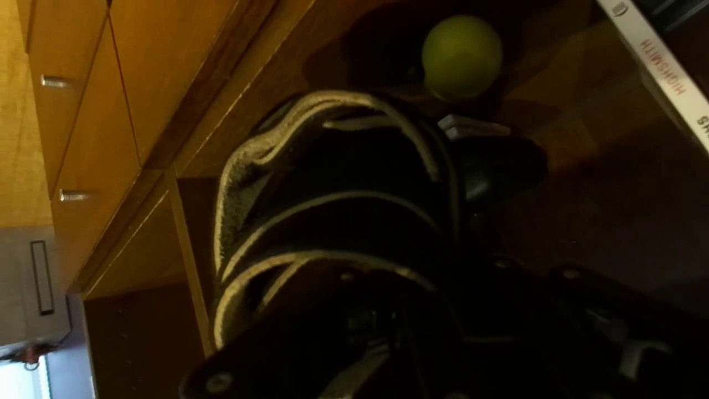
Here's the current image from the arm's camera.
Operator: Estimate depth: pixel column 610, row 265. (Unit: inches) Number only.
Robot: 16.3
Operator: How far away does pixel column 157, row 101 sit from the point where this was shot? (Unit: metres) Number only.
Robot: 0.226
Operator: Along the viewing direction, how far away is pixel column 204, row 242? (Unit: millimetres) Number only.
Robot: 260
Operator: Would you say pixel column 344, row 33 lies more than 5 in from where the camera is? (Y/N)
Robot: Y
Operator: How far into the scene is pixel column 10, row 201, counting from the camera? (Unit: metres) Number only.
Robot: 2.469
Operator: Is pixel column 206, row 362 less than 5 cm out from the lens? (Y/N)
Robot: N
